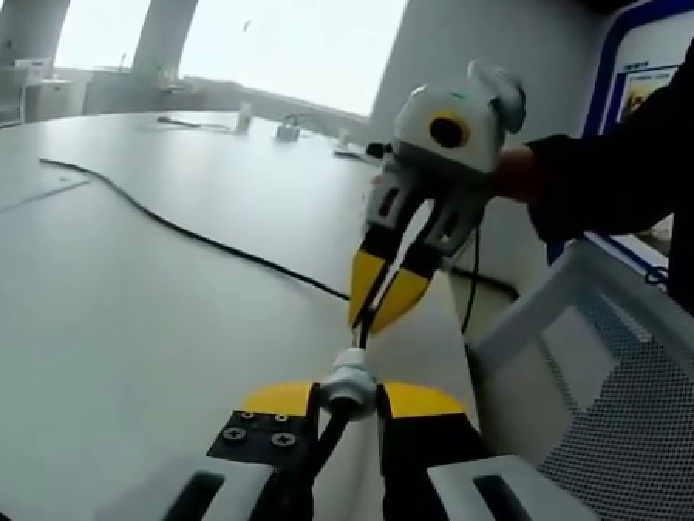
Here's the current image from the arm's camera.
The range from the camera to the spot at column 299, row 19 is 1.96m.
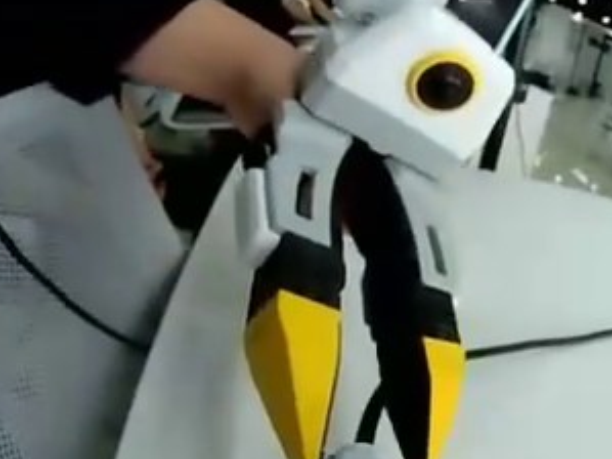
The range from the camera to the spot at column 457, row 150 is 0.17m.
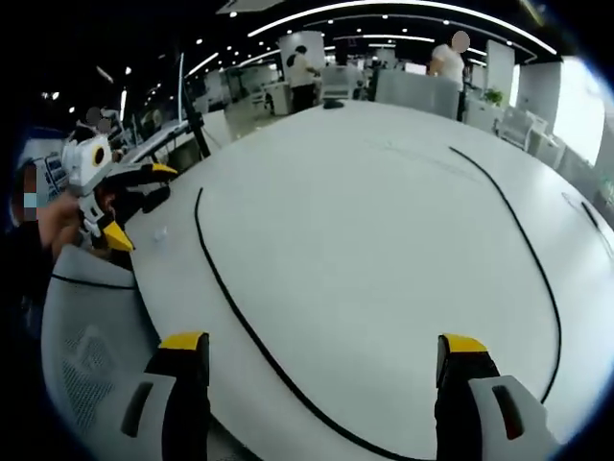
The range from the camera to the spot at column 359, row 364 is 0.16m.
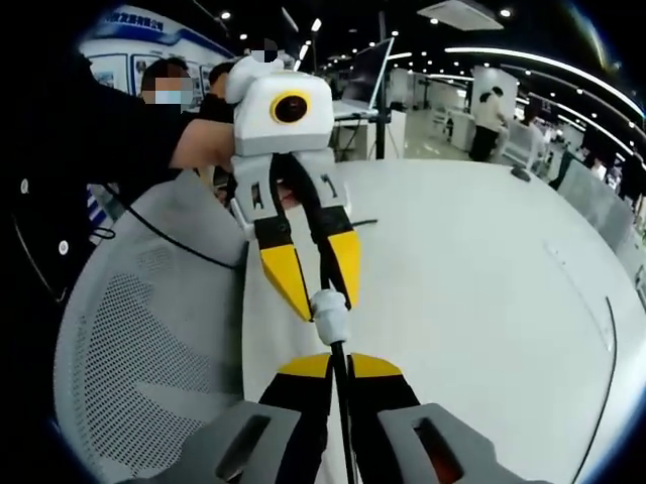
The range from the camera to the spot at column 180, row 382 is 0.13m.
